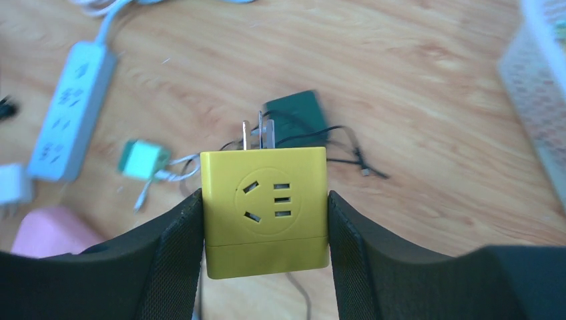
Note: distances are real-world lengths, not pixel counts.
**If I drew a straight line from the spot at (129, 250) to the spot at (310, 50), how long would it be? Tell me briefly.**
Looks like 347 millimetres.

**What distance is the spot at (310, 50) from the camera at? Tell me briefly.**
Roughly 369 millimetres.

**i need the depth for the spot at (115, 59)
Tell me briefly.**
Roughly 377 millimetres.

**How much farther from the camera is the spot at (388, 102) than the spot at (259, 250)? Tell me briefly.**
Something like 222 millimetres.

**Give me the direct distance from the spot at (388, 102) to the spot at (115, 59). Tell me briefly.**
Straight line: 357 millimetres.

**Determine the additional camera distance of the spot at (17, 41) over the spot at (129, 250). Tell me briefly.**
I'd say 325 millimetres.

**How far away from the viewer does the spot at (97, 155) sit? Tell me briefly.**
Roughly 356 millimetres from the viewpoint.

